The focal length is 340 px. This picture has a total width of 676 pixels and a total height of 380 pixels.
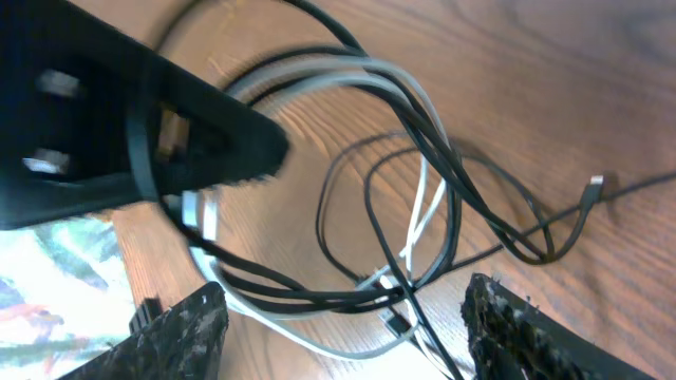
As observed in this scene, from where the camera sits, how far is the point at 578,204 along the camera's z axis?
27.1cm

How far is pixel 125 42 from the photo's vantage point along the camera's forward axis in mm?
92

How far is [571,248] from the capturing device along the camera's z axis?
0.870 ft

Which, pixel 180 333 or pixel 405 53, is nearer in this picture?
pixel 180 333

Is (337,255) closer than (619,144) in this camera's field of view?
No

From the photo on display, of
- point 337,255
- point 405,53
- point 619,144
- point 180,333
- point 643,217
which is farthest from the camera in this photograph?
point 405,53

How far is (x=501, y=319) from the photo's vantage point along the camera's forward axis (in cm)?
7.8

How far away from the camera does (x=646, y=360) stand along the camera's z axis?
0.732 feet

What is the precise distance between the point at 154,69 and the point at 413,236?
29.5 cm

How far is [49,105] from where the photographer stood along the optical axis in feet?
0.29

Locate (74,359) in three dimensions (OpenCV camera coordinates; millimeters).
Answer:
(-779, 512, 1015)

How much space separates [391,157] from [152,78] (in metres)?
0.32

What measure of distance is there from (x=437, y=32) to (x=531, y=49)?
0.377 ft

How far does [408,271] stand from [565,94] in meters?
0.21

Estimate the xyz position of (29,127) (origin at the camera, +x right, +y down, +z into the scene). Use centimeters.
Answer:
(-7.7, -1.5, 8.6)

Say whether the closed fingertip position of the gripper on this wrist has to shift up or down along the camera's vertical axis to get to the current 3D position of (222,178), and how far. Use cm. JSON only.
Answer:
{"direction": "up", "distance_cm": 3.8}

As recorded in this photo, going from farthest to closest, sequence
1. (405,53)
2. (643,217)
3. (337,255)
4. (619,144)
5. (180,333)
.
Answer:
1. (405,53)
2. (337,255)
3. (619,144)
4. (643,217)
5. (180,333)

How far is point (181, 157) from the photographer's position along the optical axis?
102 millimetres

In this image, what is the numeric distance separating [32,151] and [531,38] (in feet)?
1.29

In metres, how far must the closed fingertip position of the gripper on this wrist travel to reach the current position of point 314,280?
0.32

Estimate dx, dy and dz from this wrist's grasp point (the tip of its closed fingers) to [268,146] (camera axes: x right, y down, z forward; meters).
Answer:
(-0.020, -0.048, 0.013)

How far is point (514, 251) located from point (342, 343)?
0.641ft

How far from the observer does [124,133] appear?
0.10 meters

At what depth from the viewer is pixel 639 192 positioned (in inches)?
9.85

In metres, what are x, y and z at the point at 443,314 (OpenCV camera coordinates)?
(0.098, 0.114, 0.309)

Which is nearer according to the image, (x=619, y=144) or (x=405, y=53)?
(x=619, y=144)

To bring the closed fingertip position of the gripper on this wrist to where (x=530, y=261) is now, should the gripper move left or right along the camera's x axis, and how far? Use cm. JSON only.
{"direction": "right", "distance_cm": 16.1}
